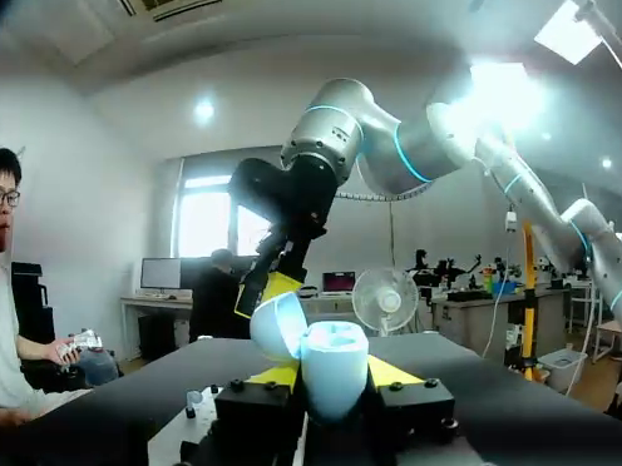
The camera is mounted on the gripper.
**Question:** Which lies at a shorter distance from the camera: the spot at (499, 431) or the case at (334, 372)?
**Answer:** case at (334, 372)

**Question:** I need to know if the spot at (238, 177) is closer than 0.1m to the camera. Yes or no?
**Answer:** No

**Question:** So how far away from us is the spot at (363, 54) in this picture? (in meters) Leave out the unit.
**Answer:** 1.686

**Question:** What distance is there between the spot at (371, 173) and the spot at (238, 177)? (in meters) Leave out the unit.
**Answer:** 0.198

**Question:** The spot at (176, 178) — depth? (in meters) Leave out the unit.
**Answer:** 3.100

